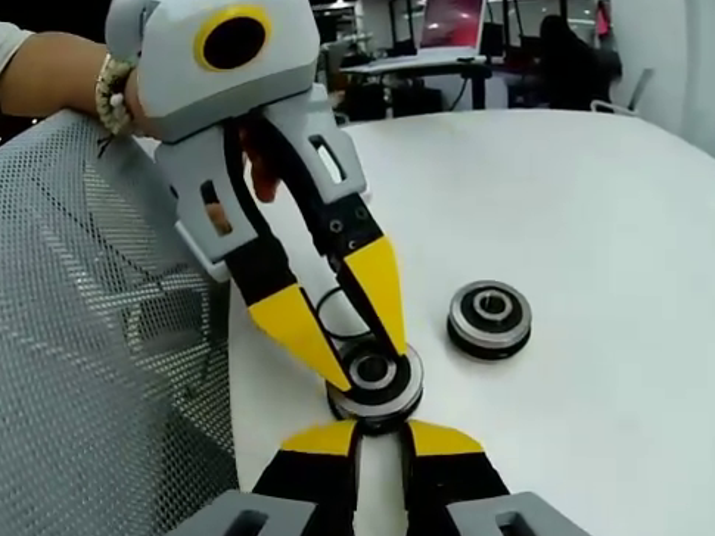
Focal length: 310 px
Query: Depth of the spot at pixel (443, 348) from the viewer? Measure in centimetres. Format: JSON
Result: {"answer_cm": 15.0}
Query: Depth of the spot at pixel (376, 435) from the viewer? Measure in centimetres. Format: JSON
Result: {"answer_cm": 12.0}
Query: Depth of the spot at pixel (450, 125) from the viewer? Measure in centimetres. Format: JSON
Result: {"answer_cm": 47.2}
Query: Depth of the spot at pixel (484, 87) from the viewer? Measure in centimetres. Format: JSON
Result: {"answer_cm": 63.2}
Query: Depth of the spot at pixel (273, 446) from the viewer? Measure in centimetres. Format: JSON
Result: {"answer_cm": 12.1}
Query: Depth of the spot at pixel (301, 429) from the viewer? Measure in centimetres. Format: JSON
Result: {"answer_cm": 12.7}
